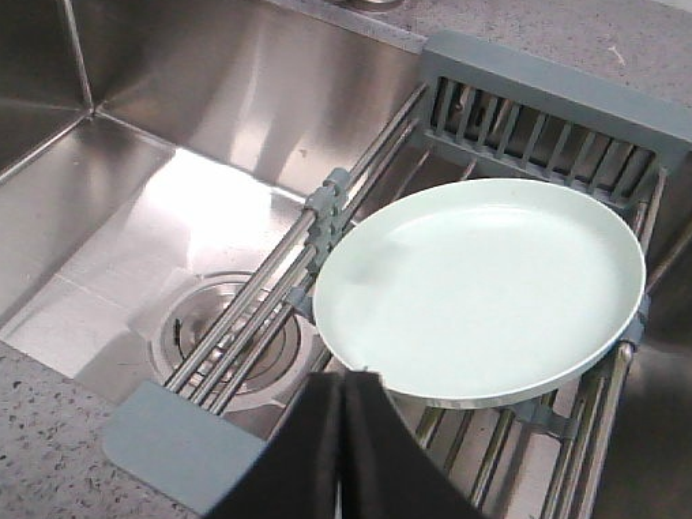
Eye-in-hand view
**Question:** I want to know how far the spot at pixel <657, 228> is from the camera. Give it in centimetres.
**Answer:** 48.4 cm

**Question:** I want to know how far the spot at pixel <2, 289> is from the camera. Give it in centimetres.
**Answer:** 56.3 cm

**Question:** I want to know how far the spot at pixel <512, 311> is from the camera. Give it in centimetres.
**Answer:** 37.8 cm

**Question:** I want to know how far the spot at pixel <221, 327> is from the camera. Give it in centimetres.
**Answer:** 34.0 cm

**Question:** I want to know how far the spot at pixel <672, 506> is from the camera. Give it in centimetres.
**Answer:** 29.8 cm

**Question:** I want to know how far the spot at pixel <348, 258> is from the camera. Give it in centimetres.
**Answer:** 42.1 cm

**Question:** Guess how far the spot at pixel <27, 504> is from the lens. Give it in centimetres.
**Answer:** 24.4 cm

